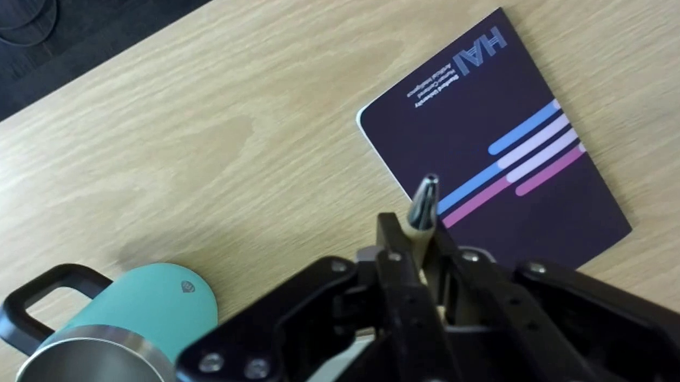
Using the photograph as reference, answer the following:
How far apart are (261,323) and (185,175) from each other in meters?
0.231

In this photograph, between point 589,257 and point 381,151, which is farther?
point 589,257

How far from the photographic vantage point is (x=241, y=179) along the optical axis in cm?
30.2

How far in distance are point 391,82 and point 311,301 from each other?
0.223 meters

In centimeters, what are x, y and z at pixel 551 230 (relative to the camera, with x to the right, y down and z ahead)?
(16.9, 3.2, 31.8)

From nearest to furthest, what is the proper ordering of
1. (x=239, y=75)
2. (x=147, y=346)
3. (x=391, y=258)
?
(x=391, y=258), (x=147, y=346), (x=239, y=75)

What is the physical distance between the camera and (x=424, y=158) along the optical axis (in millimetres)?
300

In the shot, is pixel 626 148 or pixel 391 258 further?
pixel 626 148

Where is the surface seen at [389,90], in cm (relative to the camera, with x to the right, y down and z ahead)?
(3.6, -7.3, 28.8)

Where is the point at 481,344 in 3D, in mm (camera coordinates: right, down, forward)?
(33, 36, 92)

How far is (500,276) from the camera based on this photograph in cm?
11.6

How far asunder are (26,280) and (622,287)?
48.7 centimetres

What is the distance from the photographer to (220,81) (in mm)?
286

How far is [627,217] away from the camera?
326mm

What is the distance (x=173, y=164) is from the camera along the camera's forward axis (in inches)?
11.69

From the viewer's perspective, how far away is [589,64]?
11.72 inches

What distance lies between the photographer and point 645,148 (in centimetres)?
31.4

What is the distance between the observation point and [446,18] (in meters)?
0.285

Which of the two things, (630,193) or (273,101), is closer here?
(273,101)

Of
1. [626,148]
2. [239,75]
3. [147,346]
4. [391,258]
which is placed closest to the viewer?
[391,258]

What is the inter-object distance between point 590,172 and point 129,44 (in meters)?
1.071

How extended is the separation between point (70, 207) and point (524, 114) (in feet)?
1.139
